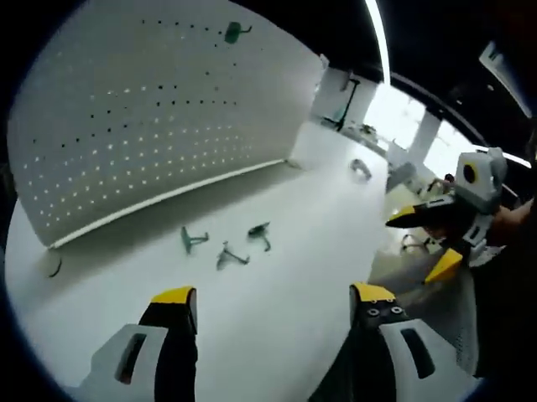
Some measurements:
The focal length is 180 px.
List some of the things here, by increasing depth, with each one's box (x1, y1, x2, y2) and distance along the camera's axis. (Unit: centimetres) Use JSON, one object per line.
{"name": "green plastic hook", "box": [181, 226, 209, 255], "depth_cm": 23.2}
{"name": "green plastic hook", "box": [216, 241, 250, 271], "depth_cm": 25.3}
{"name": "green plastic hook", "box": [248, 222, 271, 252], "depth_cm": 30.5}
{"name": "gray curved object", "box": [386, 162, 416, 193], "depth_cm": 81.6}

